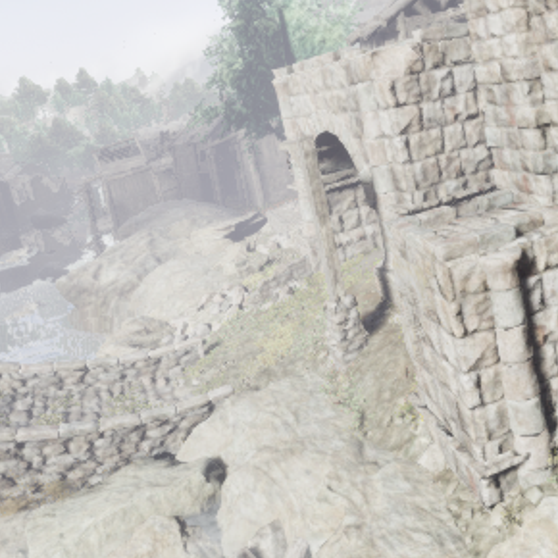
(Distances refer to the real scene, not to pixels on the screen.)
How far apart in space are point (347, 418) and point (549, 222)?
5.96 meters

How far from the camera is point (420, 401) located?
33.3 ft

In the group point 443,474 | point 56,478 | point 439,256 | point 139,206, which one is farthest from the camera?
point 139,206

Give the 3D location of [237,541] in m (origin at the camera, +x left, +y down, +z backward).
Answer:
(0.49, 4.01, -10.85)

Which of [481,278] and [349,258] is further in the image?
[349,258]

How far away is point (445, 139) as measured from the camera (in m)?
13.1

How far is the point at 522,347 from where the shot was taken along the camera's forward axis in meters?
7.74

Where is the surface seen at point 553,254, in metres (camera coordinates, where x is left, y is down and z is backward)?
(-3.67, -0.31, -7.75)

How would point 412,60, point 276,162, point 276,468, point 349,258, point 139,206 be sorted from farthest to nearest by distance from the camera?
point 139,206
point 276,162
point 349,258
point 412,60
point 276,468

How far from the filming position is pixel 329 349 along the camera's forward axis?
14.0m

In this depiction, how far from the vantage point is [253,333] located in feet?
57.9

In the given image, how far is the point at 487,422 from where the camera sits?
321 inches

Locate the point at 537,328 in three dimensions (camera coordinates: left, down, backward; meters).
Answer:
(-3.48, 0.66, -7.97)

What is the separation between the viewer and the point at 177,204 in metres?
45.6

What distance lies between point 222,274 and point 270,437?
43.7 feet

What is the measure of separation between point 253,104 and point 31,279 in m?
31.2

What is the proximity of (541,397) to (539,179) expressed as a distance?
3.17 m

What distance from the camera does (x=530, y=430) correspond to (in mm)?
8063

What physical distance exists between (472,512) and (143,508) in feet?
18.9

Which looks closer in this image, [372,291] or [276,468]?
[276,468]

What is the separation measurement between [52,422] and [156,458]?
2934 millimetres

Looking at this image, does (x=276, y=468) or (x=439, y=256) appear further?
(x=276, y=468)

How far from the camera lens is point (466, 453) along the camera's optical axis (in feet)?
28.1
